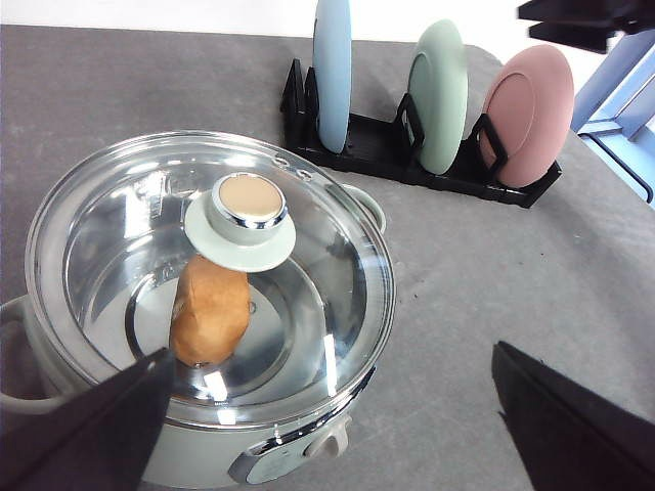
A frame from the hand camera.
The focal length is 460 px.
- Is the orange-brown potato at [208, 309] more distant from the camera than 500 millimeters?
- no
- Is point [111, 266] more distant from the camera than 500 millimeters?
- no
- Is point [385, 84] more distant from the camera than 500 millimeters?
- yes
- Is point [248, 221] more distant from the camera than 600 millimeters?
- no
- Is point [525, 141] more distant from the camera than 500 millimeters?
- yes
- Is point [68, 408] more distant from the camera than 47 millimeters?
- yes
